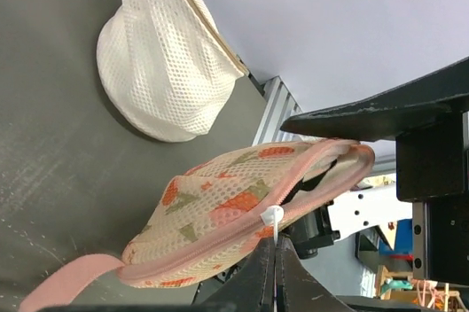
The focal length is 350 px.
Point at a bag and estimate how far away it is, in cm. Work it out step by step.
Position in the image: (168, 70)
Endpoints: (110, 97), (215, 28)
Apparent span = sqrt((215 - 110)^2 + (97 - 28)^2) = 126 px
Actual span: about 13.7 cm
Distance from the camera = focal length * actual span / apparent span = 350 * 13.7 / 126 = 38.1 cm
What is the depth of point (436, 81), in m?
0.159
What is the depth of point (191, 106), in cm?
39.1
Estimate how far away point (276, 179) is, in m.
0.165
